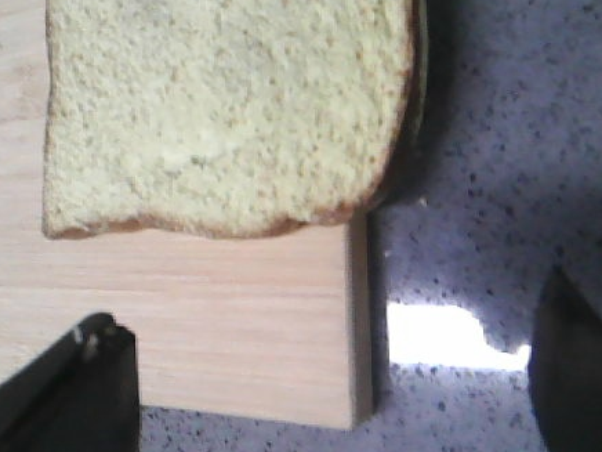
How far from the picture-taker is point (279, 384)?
23.1 cm

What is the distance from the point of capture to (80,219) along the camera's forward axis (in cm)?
24.7

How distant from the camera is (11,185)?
0.288 meters

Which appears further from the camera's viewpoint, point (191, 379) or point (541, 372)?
point (191, 379)

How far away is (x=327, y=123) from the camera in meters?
0.202

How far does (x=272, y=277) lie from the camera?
0.232 meters

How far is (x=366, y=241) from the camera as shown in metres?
0.228

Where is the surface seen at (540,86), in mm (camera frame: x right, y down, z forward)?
(74, -43, 207)

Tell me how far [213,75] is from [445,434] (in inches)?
5.41

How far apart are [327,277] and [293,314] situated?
1.8 centimetres

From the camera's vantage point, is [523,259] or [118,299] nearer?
[523,259]

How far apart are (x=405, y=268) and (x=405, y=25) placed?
0.081 metres

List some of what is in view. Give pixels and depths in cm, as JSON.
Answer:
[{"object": "bare bread", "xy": [222, 62], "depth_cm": 21.9}]

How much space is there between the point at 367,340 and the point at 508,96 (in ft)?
0.299

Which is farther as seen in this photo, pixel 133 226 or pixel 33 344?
pixel 33 344

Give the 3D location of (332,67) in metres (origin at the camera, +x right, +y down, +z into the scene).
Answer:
(0.009, -0.048, 0.200)

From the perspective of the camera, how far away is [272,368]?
0.761ft

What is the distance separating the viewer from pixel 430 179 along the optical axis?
223mm
